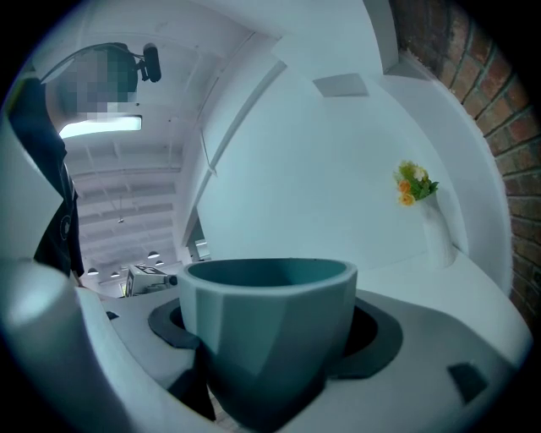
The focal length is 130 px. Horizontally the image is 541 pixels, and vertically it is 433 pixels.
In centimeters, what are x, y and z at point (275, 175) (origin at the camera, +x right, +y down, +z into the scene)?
(2.7, -27.3, 80.1)

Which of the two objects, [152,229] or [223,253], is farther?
[152,229]

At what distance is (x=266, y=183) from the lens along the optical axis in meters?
0.862

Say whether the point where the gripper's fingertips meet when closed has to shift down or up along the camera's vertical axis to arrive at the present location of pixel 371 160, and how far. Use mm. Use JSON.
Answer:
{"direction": "up", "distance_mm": 295}

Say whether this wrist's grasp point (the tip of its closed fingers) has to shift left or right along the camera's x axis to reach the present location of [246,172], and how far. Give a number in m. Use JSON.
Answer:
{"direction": "left", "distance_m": 0.192}

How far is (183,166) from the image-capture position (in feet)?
7.461

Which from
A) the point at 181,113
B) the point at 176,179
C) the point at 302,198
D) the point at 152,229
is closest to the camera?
the point at 302,198

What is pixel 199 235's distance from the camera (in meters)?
3.464

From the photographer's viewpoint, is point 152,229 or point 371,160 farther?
point 152,229

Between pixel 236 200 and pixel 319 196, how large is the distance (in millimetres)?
771

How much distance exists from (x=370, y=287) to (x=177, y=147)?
3.388m

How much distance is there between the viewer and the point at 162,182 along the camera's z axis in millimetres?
2809

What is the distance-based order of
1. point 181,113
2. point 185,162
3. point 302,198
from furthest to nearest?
point 185,162 → point 181,113 → point 302,198

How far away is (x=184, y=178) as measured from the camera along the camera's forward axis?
2250 mm

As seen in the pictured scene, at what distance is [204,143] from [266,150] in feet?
3.699

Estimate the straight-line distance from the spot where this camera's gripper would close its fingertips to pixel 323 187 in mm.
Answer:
604

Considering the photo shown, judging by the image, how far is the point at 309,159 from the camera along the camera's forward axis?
2.052ft

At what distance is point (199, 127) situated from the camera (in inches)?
57.21

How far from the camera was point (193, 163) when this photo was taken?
177.5 centimetres

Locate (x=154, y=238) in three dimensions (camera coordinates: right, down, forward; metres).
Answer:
(-4.834, 0.847, 4.161)

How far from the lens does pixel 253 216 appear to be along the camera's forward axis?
1014 mm

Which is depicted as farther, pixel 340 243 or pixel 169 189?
pixel 169 189

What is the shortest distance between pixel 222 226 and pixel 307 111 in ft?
4.352

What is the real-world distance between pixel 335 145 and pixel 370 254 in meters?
0.541

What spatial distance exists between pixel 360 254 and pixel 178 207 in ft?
12.906

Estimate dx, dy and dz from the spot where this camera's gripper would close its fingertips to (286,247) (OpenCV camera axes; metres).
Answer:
(0.113, 0.144, 0.719)

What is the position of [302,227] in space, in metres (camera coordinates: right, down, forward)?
(0.182, 0.060, 0.729)
